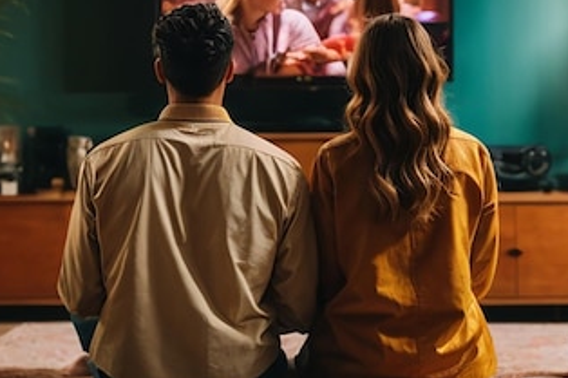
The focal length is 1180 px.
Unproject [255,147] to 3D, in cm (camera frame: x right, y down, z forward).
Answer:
(-7, -10, 295)

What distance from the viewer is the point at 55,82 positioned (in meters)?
5.54

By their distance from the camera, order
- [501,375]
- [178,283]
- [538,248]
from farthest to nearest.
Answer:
[538,248], [501,375], [178,283]

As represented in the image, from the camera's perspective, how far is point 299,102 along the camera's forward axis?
18.1 ft

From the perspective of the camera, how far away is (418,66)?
296 centimetres

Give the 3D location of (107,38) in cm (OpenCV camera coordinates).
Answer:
(-83, -71, 554)

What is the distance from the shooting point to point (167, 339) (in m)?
2.93

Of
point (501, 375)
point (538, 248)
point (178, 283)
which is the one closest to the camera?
point (178, 283)

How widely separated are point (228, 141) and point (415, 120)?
465 millimetres

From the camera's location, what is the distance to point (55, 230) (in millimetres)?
4983

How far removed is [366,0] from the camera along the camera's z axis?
5.15 meters

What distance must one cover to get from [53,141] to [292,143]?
3.70 feet

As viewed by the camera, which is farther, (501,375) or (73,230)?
(501,375)

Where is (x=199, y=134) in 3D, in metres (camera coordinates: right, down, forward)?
(-0.21, -0.14, 2.94)

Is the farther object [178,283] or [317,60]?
[317,60]

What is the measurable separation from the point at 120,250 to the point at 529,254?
248 cm

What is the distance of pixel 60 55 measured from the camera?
5.54m

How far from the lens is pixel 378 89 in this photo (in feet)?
9.73

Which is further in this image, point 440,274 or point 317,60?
point 317,60

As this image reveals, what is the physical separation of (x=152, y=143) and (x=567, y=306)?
2.99 m

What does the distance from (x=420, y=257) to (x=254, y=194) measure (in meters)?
0.45

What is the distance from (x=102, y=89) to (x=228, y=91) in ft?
2.03

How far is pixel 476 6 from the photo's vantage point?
5.48m
